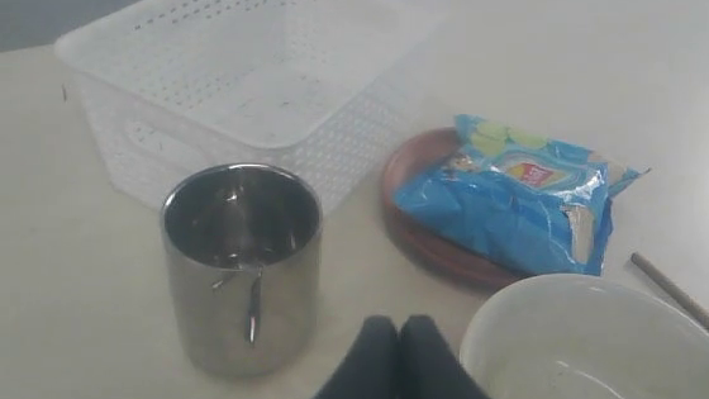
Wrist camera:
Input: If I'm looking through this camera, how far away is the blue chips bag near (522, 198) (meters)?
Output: 0.330 m or so.
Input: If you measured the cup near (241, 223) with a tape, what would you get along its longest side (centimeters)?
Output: About 9.9 cm, I think.
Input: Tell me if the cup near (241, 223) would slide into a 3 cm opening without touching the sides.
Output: no
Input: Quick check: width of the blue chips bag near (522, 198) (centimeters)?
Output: That'd be about 9.8 cm.
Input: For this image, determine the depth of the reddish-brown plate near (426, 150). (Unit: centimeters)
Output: Roughly 41.2 cm.
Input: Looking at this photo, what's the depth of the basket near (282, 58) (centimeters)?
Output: It's about 51.1 cm away.
